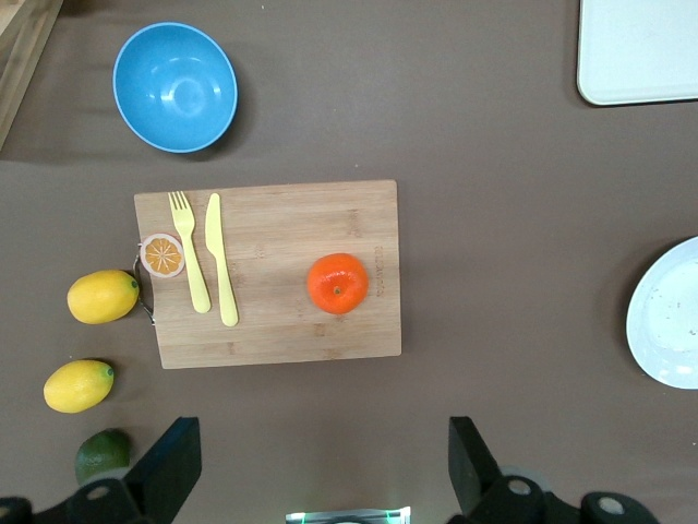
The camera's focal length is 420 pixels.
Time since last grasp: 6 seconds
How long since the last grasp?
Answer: It has been 6 seconds since the last grasp.
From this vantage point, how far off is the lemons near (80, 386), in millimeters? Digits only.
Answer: 532
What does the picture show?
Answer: A top-down view of a grey table with a wooden cutting board, yellow utensils, fruit, a bowl and dishes, with black gripper parts at the bottom edge.
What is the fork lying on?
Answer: The wooden cutting board
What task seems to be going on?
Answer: Possibly sorting or arranging kitchen items
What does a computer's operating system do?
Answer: It manages the computer's hardware and lets other programs run.
